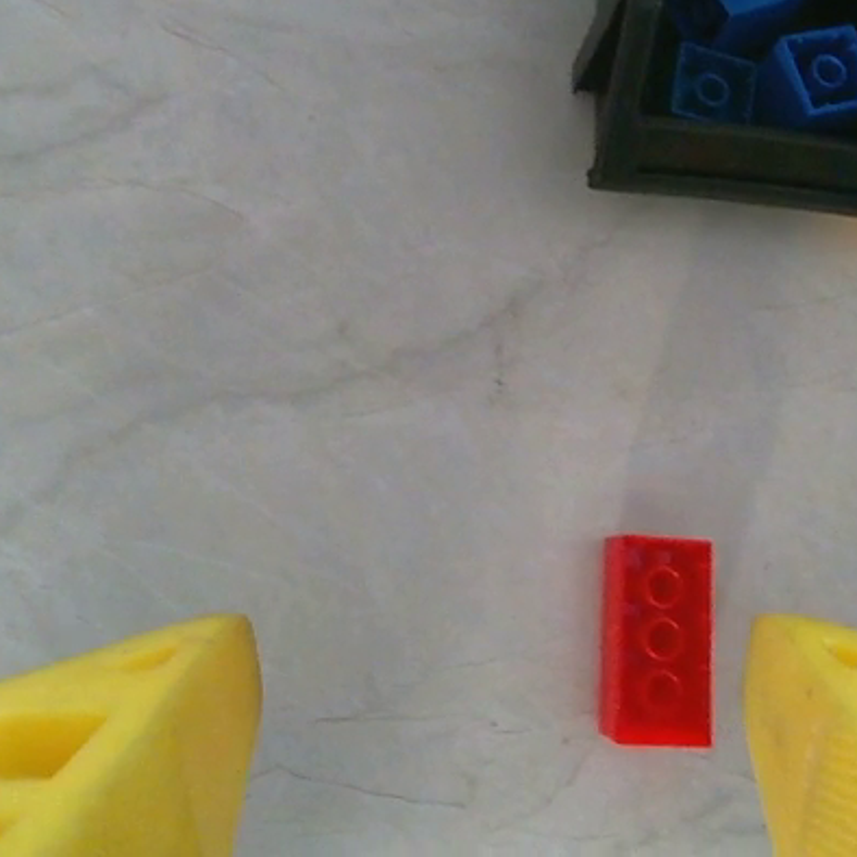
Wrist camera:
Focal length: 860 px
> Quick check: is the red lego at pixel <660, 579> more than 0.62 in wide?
yes
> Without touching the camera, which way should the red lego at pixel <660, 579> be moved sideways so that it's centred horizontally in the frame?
left
